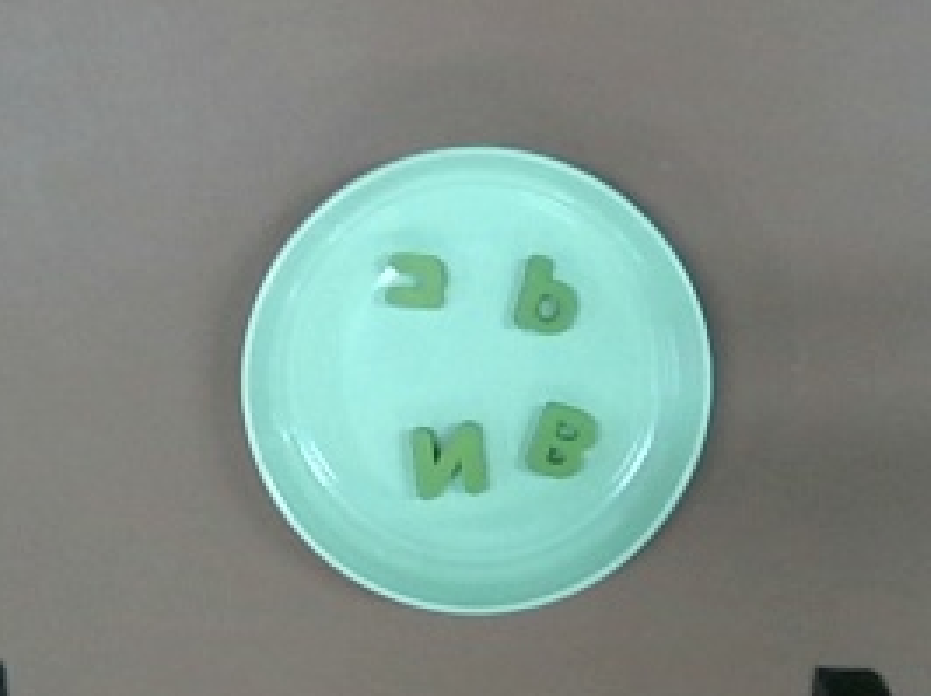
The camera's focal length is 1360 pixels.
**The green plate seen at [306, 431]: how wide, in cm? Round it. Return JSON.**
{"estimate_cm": 20}

